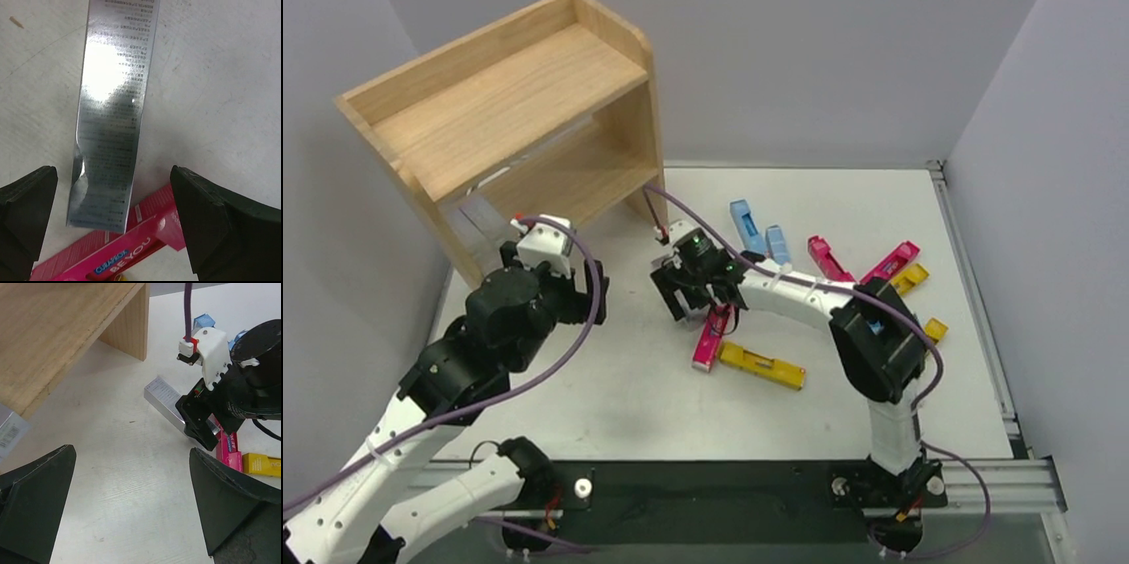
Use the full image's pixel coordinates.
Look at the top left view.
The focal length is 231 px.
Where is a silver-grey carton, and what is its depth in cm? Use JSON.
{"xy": [112, 105], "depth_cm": 14.8}
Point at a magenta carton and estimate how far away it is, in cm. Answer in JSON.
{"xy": [121, 260], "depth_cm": 18.0}
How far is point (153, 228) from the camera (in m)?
0.166
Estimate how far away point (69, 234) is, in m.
0.206
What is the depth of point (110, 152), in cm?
15.2
